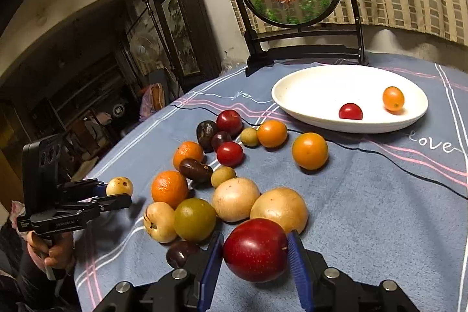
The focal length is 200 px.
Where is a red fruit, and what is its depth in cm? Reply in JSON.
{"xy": [255, 254], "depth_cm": 9.9}
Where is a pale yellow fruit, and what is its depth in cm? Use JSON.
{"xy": [119, 186], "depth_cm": 20.8}
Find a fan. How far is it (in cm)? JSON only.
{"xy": [140, 49], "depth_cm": 148.6}
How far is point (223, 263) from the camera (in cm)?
15.0
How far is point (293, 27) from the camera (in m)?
0.418
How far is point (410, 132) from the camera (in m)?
0.190
